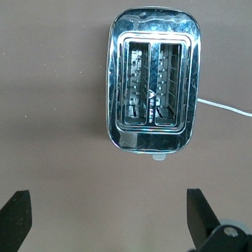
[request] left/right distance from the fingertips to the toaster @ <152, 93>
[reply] 5.7 cm to the right
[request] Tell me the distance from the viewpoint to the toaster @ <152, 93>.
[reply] 44.4 cm
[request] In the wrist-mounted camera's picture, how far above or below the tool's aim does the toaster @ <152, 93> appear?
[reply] 3.4 cm up
